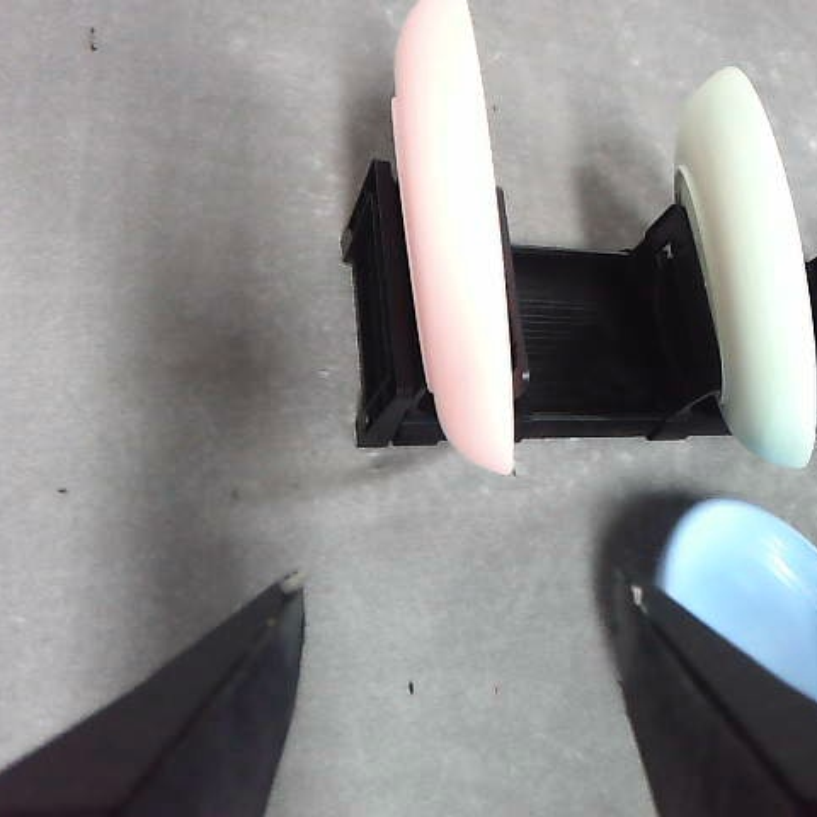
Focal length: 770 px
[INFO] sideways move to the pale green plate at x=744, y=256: 11 centimetres to the right
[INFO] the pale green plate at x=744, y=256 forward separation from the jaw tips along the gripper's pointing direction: 21 centimetres
